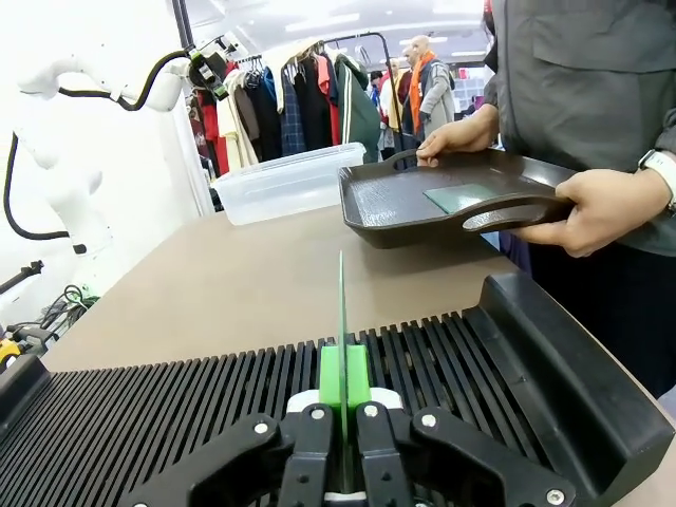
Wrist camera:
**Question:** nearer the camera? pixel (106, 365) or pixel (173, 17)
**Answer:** pixel (106, 365)

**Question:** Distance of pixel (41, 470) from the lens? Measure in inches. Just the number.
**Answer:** 6.8

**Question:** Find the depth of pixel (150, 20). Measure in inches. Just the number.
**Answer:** 65.7

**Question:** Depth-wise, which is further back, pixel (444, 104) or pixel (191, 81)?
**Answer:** pixel (444, 104)

